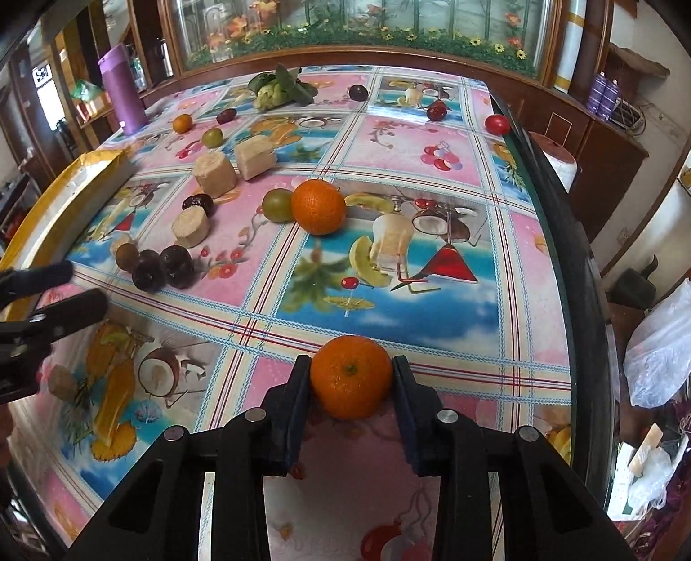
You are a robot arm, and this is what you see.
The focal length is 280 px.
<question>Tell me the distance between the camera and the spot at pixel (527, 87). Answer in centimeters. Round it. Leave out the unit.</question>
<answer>76</answer>
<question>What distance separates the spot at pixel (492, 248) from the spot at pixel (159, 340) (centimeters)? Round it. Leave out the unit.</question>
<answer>22</answer>
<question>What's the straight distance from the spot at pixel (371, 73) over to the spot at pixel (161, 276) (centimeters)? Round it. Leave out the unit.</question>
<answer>43</answer>
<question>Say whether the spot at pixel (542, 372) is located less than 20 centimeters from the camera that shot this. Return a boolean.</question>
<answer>true</answer>
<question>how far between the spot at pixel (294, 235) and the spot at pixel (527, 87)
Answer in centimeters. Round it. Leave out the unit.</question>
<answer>126</answer>
